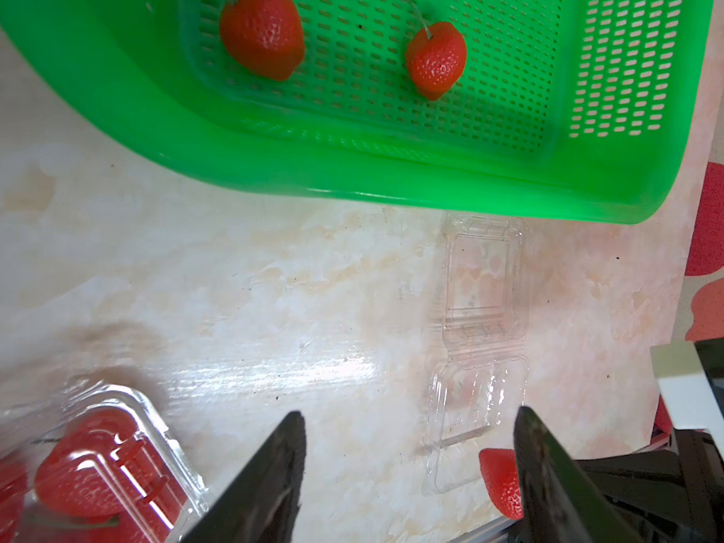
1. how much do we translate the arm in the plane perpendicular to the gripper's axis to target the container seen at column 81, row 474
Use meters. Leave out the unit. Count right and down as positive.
(-0.138, +0.063)
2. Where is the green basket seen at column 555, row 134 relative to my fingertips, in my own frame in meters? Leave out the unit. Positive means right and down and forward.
(+0.140, -0.020, +0.262)
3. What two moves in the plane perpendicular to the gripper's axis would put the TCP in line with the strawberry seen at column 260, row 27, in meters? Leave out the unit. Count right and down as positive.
(-0.068, -0.096)
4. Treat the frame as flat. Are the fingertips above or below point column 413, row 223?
below
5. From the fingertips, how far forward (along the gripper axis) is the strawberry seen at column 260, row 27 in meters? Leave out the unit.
0.120
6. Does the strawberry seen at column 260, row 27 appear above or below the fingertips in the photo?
above
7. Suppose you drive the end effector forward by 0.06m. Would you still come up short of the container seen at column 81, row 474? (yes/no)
no
